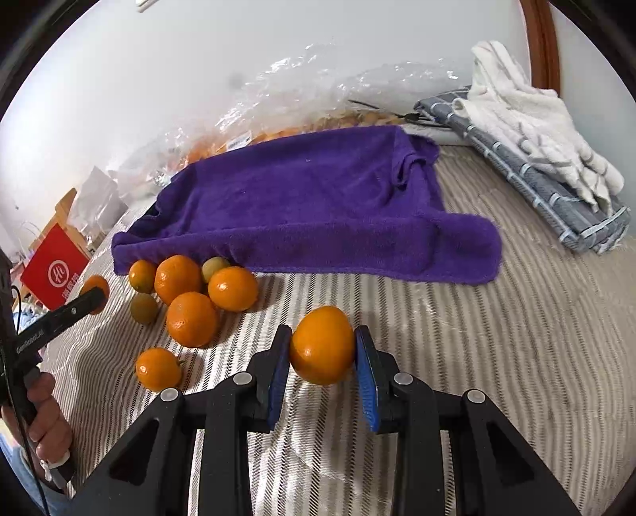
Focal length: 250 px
<question>Estimate the real-world distance between the spot at 468,174 and the spot at 185,319. I need it in millimeters.</question>
<answer>304 mm.</answer>
<question>I want to know how far the purple towel at 310,199 is from the camera. I need it in millimeters.</question>
<answer>234 mm.</answer>
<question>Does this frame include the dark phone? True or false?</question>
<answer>False.</answer>
<question>Guess how far the smaller orange at 323,344 is from the lens. I need it in millimeters.</question>
<answer>101 mm.</answer>
